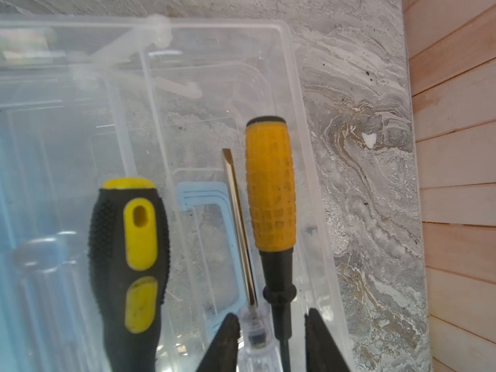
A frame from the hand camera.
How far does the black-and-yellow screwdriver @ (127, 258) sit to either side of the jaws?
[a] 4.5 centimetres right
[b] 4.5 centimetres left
[b] 4.5 centimetres left
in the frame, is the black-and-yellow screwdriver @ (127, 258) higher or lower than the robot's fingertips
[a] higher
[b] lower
[a] higher
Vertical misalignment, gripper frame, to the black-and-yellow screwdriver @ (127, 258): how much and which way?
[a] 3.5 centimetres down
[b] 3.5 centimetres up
[b] 3.5 centimetres up
